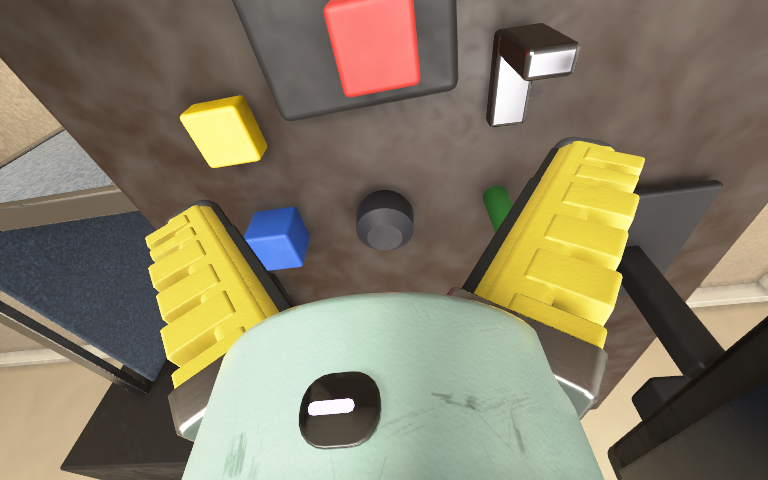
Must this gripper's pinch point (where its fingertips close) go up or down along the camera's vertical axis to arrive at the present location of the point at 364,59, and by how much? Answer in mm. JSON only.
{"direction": "up", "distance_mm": 94}

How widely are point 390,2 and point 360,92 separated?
0.050m

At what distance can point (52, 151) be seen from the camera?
0.776m

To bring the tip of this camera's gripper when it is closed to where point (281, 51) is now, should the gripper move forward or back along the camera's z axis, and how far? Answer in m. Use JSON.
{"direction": "forward", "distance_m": 0.112}

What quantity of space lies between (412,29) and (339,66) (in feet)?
0.154

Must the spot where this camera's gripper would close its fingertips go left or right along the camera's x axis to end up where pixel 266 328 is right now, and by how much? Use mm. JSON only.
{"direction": "left", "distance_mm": 18}

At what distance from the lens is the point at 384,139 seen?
0.969 ft

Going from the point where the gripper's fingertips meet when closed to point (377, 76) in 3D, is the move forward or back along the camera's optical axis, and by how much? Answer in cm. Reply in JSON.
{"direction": "forward", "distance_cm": 7.7}

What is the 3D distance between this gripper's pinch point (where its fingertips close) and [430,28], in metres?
0.171

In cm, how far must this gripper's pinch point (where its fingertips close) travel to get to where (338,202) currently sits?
23.6

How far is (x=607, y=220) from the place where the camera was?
0.074m

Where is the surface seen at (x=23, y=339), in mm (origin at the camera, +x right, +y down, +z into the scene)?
(-2417, 667, 2115)

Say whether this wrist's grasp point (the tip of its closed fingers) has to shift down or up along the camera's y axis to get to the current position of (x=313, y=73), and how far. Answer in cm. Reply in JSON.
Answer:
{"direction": "up", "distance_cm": 11.3}

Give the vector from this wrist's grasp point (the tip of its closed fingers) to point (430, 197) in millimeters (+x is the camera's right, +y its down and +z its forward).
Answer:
(51, -33, 224)

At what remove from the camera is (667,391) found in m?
0.625

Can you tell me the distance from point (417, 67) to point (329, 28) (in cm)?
5.5

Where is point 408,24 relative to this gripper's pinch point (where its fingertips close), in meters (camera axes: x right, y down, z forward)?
(0.014, -0.107, 0.058)

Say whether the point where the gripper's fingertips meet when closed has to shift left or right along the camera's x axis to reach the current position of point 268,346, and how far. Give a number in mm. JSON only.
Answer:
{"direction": "left", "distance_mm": 16}

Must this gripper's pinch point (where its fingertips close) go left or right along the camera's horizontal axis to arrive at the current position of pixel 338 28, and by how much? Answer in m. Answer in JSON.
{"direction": "left", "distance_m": 0.025}

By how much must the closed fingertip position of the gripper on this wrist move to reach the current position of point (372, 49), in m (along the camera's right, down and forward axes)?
(-0.006, -0.098, 0.067)
